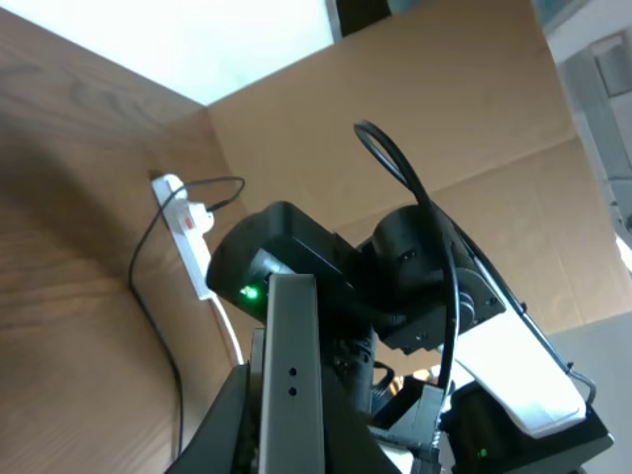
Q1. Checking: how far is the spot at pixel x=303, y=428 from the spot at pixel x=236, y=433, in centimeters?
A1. 1.1 centimeters

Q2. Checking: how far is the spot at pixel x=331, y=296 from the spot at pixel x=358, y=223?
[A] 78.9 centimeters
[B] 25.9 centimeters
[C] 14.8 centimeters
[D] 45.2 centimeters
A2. [A] 78.9 centimeters

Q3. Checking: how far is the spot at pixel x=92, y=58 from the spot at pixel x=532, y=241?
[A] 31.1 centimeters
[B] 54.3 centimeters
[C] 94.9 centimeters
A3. [C] 94.9 centimeters

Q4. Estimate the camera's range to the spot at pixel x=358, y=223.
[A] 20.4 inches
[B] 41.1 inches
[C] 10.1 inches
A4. [B] 41.1 inches

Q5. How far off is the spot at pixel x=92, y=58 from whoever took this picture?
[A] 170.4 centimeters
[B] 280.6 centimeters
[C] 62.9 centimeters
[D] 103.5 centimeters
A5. [C] 62.9 centimeters

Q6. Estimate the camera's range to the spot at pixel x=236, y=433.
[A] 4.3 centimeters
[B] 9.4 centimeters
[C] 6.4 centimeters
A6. [C] 6.4 centimeters

